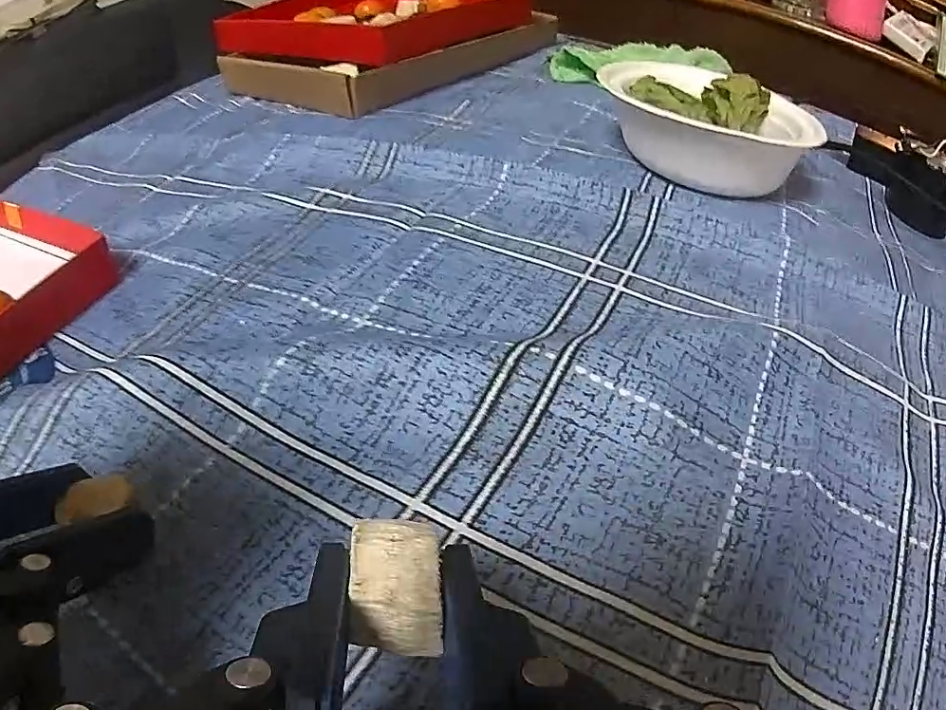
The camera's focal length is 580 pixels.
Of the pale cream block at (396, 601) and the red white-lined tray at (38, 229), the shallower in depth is the pale cream block.
